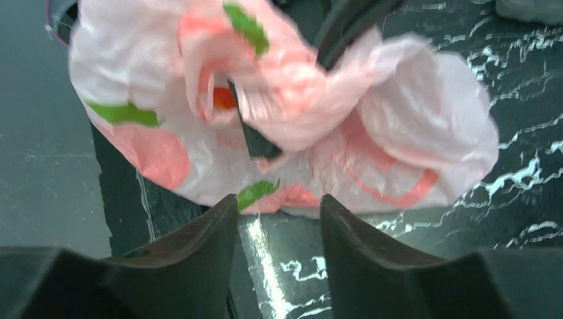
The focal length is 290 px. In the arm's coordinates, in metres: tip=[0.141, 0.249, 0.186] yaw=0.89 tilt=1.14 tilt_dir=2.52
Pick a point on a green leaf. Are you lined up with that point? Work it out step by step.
Green leaf: pixel (122, 113)
Going straight down, the gripper lands at: (297, 221)
Gap right in the image ≈ -0.086 m
Gap up in the image ≈ 0.049 m
Image right, in the arm's axes = (cos(yaw), sin(yaw)) = (cos(0.89), sin(0.89)) = (0.629, 0.777)
Image up, in the arm's axes = (-sin(yaw), cos(yaw)) = (-0.777, 0.629)
Move = gap right × image right + gap up × image up = -0.086 × (0.629, 0.777) + 0.049 × (-0.777, 0.629) = (-0.092, -0.036) m
Target = tip + move = (0.141, 0.249) + (-0.092, -0.036) = (0.049, 0.213) m
Length of the move = √((-0.092)² + (-0.036)²) = 0.099 m
Lined up (within 0.02 m)? 0.099 ≥ 0.02, so no
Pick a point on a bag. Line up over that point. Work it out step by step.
Bag: pixel (380, 126)
Going straight down, the gripper lands at: (297, 221)
Gap right in the image ≈ 0.061 m
Gap up in the image ≈ 0.047 m
Image right, in the arm's axes = (cos(yaw), sin(yaw)) = (cos(0.89), sin(0.89)) = (0.629, 0.777)
Image up, in the arm's axes = (-sin(yaw), cos(yaw)) = (-0.777, 0.629)
Move = gap right × image right + gap up × image up = 0.061 × (0.629, 0.777) + 0.047 × (-0.777, 0.629) = (0.002, 0.077) m
Target = tip + move = (0.141, 0.249) + (0.002, 0.077) = (0.143, 0.326) m
Length of the move = √(0.002² + 0.077²) = 0.077 m
Lined up to begin with (within 0.02 m)? 0.077 ≥ 0.02, so no
